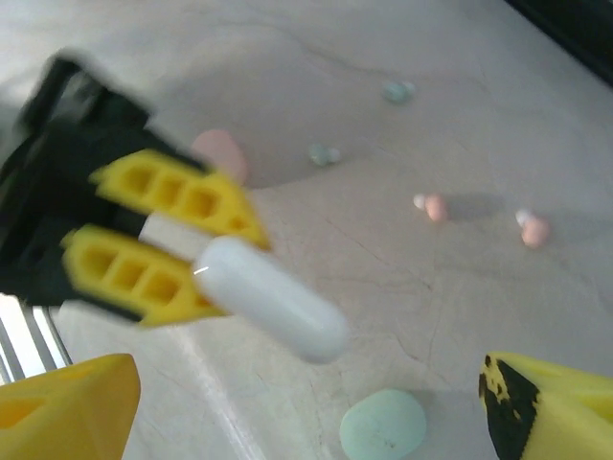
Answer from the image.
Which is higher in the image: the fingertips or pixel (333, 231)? pixel (333, 231)
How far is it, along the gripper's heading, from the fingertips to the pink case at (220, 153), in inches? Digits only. 10.2
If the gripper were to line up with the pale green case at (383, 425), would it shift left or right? right
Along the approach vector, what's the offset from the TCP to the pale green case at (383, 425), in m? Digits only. 0.097
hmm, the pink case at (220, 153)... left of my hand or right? left
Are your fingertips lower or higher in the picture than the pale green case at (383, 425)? higher
